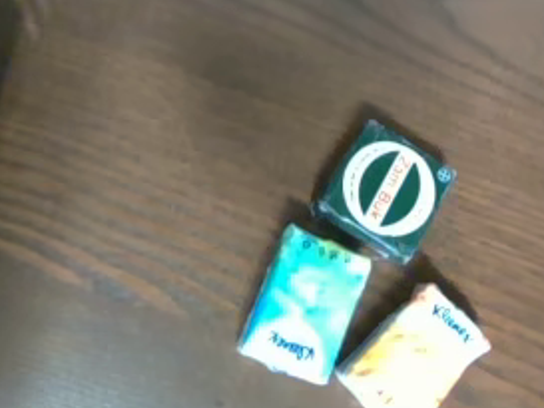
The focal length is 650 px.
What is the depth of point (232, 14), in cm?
42.1
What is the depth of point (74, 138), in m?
0.39
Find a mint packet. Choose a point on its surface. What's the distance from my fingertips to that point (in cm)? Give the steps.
Where the fingertips would meet: pixel (233, 388), depth ≈ 9.5 cm
Mint packet: pixel (317, 275), depth ≈ 35.5 cm
Ahead = object depth − fingertip depth = 35.5 − 9.5 = 26.0 cm
Right of the fingertips ≈ 4.3 cm
Down from the fingertips ≈ 3.0 cm
Distance = √(ahead² + right² + down²) = √(26.0² + 4.3² + 3.0²) = 26.5 cm
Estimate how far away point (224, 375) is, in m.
0.37
